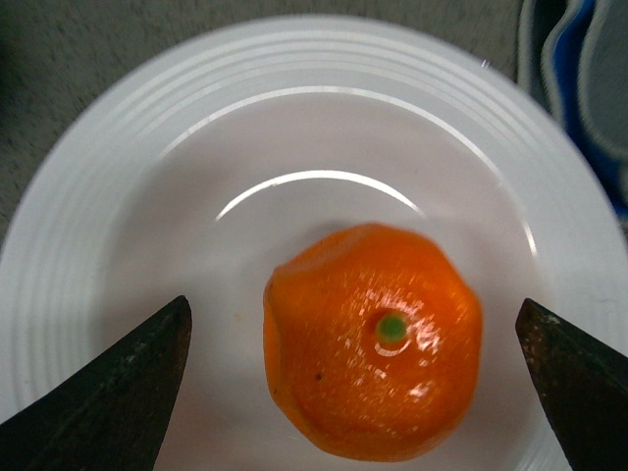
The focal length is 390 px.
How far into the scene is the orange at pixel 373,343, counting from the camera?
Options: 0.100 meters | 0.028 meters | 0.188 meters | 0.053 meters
0.100 meters
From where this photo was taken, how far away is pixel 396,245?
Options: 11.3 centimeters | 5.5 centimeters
11.3 centimeters
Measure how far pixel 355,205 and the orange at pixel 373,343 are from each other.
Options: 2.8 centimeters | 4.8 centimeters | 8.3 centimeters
8.3 centimeters
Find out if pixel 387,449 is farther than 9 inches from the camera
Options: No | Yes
No
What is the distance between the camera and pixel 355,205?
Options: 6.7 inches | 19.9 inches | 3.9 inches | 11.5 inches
6.7 inches
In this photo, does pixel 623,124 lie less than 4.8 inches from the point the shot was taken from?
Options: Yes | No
No
